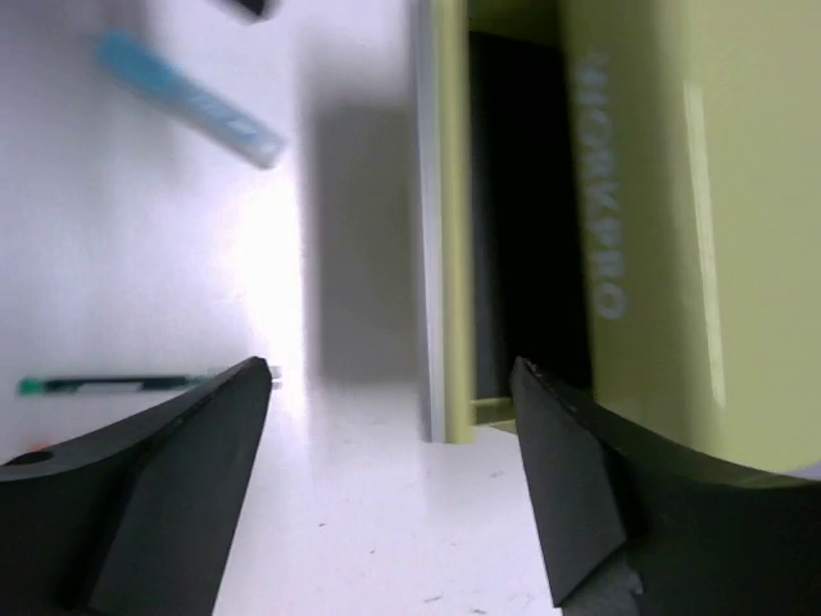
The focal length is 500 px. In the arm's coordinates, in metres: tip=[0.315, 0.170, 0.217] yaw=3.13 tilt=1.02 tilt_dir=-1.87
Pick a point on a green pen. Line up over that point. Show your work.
Green pen: at (108, 383)
Where the gripper would land: (270, 359)
Error right in the picture ≈ -0.094 m
Error up in the picture ≈ -0.014 m
Picture right, in the arm's axes = (cos(yaw), sin(yaw)) = (cos(3.13), sin(3.13)) = (-1.000, 0.012)
Picture up, in the arm's axes = (-sin(yaw), cos(yaw)) = (-0.012, -1.000)
Move = error right × picture right + error up × picture up = -0.094 × (-1.000, 0.012) + (-0.014) × (-0.012, -1.000) = (0.094, 0.013) m
Target = tip + move = (0.315, 0.170) + (0.094, 0.013) = (0.409, 0.183) m
Distance to move = √(0.094² + 0.013²) = 0.095 m
Lined up already (within 0.02 m)? 0.095 ≥ 0.02, so no
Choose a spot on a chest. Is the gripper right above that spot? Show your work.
Chest: at (654, 218)
Where the gripper would land: (270, 359)
Error right in the picture ≈ 0.129 m
Error up in the picture ≈ 0.065 m
Picture right, in the arm's axes = (cos(yaw), sin(yaw)) = (cos(3.13), sin(3.13)) = (-1.000, 0.012)
Picture up, in the arm's axes = (-sin(yaw), cos(yaw)) = (-0.012, -1.000)
Move = error right × picture right + error up × picture up = 0.129 × (-1.000, 0.012) + 0.065 × (-0.012, -1.000) = (-0.130, -0.063) m
Target = tip + move = (0.315, 0.170) + (-0.130, -0.063) = (0.185, 0.107) m
Distance to move = √((-0.130)² + (-0.063)²) = 0.144 m
Lined up (within 0.02 m)? 0.144 ≥ 0.02, so no
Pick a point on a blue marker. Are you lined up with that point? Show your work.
Blue marker: at (193, 100)
Where the gripper would land: (270, 359)
Error right in the picture ≈ -0.055 m
Error up in the picture ≈ 0.160 m
Picture right, in the arm's axes = (cos(yaw), sin(yaw)) = (cos(3.13), sin(3.13)) = (-1.000, 0.012)
Picture up, in the arm's axes = (-sin(yaw), cos(yaw)) = (-0.012, -1.000)
Move = error right × picture right + error up × picture up = -0.055 × (-1.000, 0.012) + 0.160 × (-0.012, -1.000) = (0.053, -0.161) m
Target = tip + move = (0.315, 0.170) + (0.053, -0.161) = (0.368, 0.009) m
Distance to move = √(0.053² + (-0.161)²) = 0.169 m
Lined up (within 0.02 m)? 0.169 ≥ 0.02, so no
